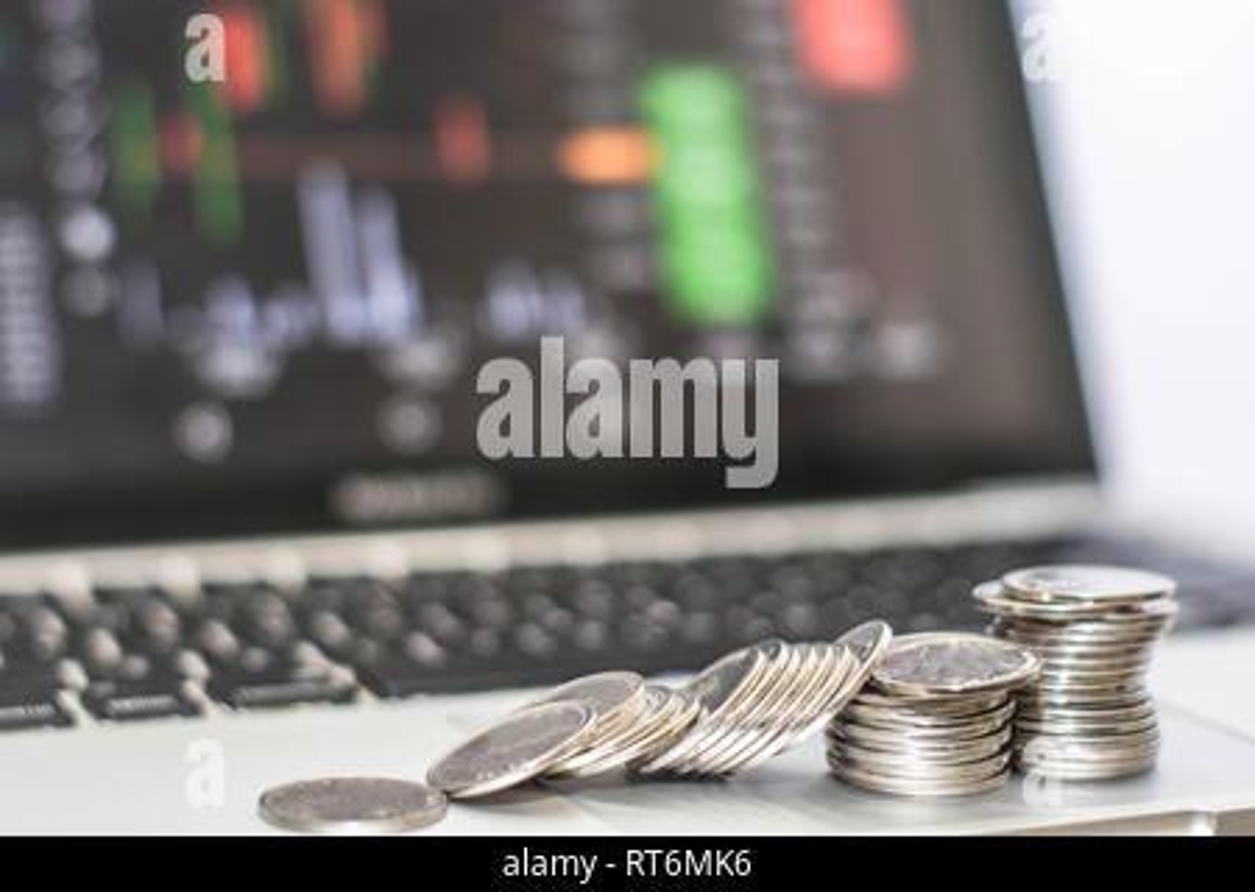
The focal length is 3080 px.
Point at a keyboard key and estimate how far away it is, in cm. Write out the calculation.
Position in the image: (277, 687)
Opposite edges: (207, 687), (352, 687)
Size in pixels = 352 - 207 = 145 px
Real size ~ 1.9 cm
Distance from the camera = focal length * real size / size in pixels = 3080 * 1.9 / 145 = 40.4 cm
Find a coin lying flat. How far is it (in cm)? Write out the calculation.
Position in the image: (352, 806)
Opposite edges: (257, 806), (444, 806)
Size in pixels = 444 - 257 = 187 px
Real size ~ 2.1 cm
Distance from the camera = focal length * real size / size in pixels = 3080 * 2.1 / 187 = 34.6 cm
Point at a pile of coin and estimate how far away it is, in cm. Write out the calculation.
Position in the image: (667, 717)
Opposite edges: (428, 773), (874, 667)
Size in pixels = sqrt((874 - 428)**2 + (773 - 667)**2) = 458 px
Real size ~ 5.2 cm
Distance from the camera = focal length * real size / size in pixels = 3080 * 5.2 / 458 = 35.0 cm
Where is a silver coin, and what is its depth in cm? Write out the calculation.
Position in the image: (1063, 609)
Opposite edges: (974, 597), (1178, 609)
Size in pixels = sqrt((1178 - 974)**2 + (609 - 597)**2) = 204 px
Real size ~ 2.4 cm
Distance from the camera = focal length * real size / size in pixels = 3080 * 2.4 / 204 = 36.2 cm
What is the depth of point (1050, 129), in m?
0.58
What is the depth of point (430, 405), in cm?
52.4
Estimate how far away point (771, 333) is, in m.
0.55
